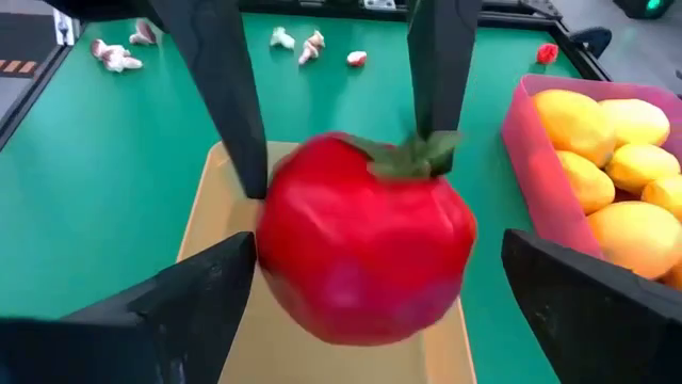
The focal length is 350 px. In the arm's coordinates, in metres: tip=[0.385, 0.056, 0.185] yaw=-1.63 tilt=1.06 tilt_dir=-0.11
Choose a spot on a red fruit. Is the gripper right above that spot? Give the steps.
Red fruit: pixel (366, 236)
Going straight down, the gripper lands at: (373, 249)
Offset right in the picture ~ -0.005 m
Offset up in the picture ~ -0.009 m (measured in the arm's xy plane; from this camera angle, the point appears above the landing spot)
Picture right, in the arm's axes = (cos(yaw), sin(yaw)) = (cos(-1.63), sin(-1.63)) = (-0.059, -0.998)
Picture up, in the arm's axes = (-sin(yaw), cos(yaw)) = (0.998, -0.059)
Move = offset right * picture right + offset up * picture up = -0.005 * (-0.059, -0.998) + (-0.009) * (0.998, -0.059) = (-0.009, 0.006) m
Target = tip + move = (0.385, 0.056) + (-0.009, 0.006) = (0.376, 0.062) m
Distance to move = sqrt((-0.009)**2 + 0.006**2) = 0.011 m
Lined up (within 0.02 m)? 0.011 < 0.02, so yes
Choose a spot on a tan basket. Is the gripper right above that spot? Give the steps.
Tan basket: pixel (278, 355)
Going straight down, the gripper lands at: (373, 249)
Offset right in the picture ~ -0.041 m
Offset up in the picture ~ 0.015 m (measured in the arm's xy plane; from this camera angle, the point appears below the landing spot)
Picture right, in the arm's axes = (cos(yaw), sin(yaw)) = (cos(-1.63), sin(-1.63)) = (-0.059, -0.998)
Picture up, in the arm's axes = (-sin(yaw), cos(yaw)) = (0.998, -0.059)
Move = offset right * picture right + offset up * picture up = -0.041 * (-0.059, -0.998) + 0.015 * (0.998, -0.059) = (0.017, 0.040) m
Target = tip + move = (0.385, 0.056) + (0.017, 0.040) = (0.402, 0.096) m
Distance to move = sqrt(0.017**2 + 0.040**2) = 0.043 m
Lined up (within 0.02 m)? 0.043 >= 0.02, so no
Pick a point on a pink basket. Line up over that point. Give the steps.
Pink basket: pixel (559, 222)
Going straight down, the gripper lands at: (373, 249)
Offset right in the picture ~ 0.197 m
Offset up in the picture ~ 0.118 m
Picture right, in the arm's axes = (cos(yaw), sin(yaw)) = (cos(-1.63), sin(-1.63)) = (-0.059, -0.998)
Picture up, in the arm's axes = (-sin(yaw), cos(yaw)) = (0.998, -0.059)
Move = offset right * picture right + offset up * picture up = 0.197 * (-0.059, -0.998) + 0.118 * (0.998, -0.059) = (0.106, -0.204) m
Target = tip + move = (0.385, 0.056) + (0.106, -0.204) = (0.491, -0.148) m
Distance to move = sqrt(0.106**2 + (-0.204)**2) = 0.230 m
Lined up before the move (within 0.02 m)? 0.230 >= 0.02, so no
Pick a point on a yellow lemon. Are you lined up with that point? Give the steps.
Yellow lemon: pixel (643, 163)
Going straight down, the gripper lands at: (373, 249)
Offset right in the picture ~ 0.313 m
Offset up in the picture ~ 0.191 m
Picture right, in the arm's axes = (cos(yaw), sin(yaw)) = (cos(-1.63), sin(-1.63)) = (-0.059, -0.998)
Picture up, in the arm's axes = (-sin(yaw), cos(yaw)) = (0.998, -0.059)
Move = offset right * picture right + offset up * picture up = 0.313 * (-0.059, -0.998) + 0.191 * (0.998, -0.059) = (0.172, -0.324) m
Target = tip + move = (0.385, 0.056) + (0.172, -0.324) = (0.557, -0.268) m
Distance to move = sqrt(0.172**2 + (-0.324)**2) = 0.367 m
Lined up (within 0.02 m)? 0.367 >= 0.02, so no
